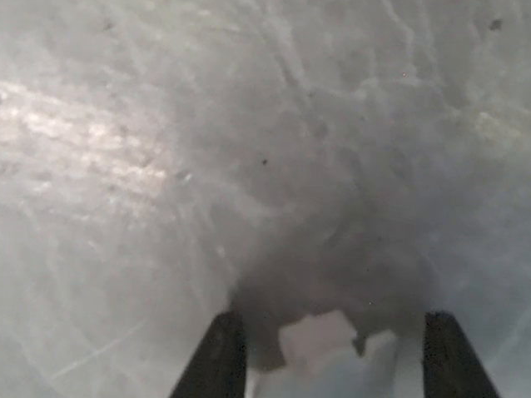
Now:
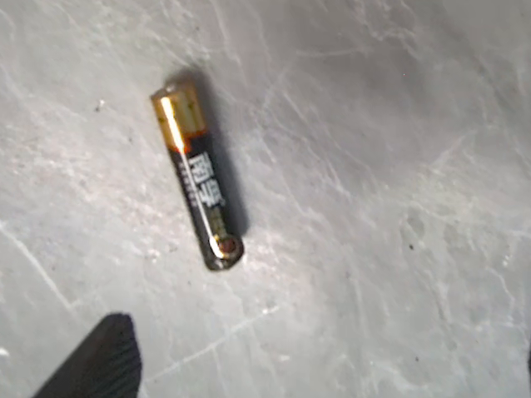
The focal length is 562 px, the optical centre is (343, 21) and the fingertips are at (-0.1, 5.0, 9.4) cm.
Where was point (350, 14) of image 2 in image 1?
out of view
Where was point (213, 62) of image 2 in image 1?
out of view
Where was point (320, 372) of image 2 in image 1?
[109, 202]
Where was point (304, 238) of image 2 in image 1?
out of view
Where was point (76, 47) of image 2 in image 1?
out of view
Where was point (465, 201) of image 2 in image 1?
out of view
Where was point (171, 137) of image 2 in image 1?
out of view
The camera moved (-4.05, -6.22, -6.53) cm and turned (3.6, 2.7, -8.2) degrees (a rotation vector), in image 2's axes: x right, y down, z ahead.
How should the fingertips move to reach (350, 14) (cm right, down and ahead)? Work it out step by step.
Match in image 1: out of view, so can't triangulate
Depth by eye ≈ 13.5 cm
Right of the camera = (x − centre x) × depth / focal length = (350 − 343) × 13.5 / 562 = 0.2 cm
Down from the camera = (y − centre y) × depth / focal length = (14 − 21) × 13.5 / 562 = -0.2 cm
From the fingertips = (right, down, depth) − fingertips = (0.2, -0.2, 13.5) − (-0.1, 5.0, 9.4) = (0.3, -5.2, 4.1) cm
If I closed now, would that point be between the fingertips? no
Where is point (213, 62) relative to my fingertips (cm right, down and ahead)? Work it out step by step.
Match in image 1: out of view, so can't triangulate
Depth by eye ≈ 13.5 cm
Right of the camera = (x − centre x) × depth / focal length = (213 − 343) × 13.5 / 562 = -3.1 cm
Down from the camera = (y − centre y) × depth / focal length = (62 − 21) × 13.5 / 562 = 1.0 cm
From the fingertips = (right, down, depth) − fingertips = (-3.1, 1.0, 13.5) − (-0.1, 5.0, 9.4) = (-3.0, -4.0, 4.1) cm
If I closed now, would that point be between the fingertips? no
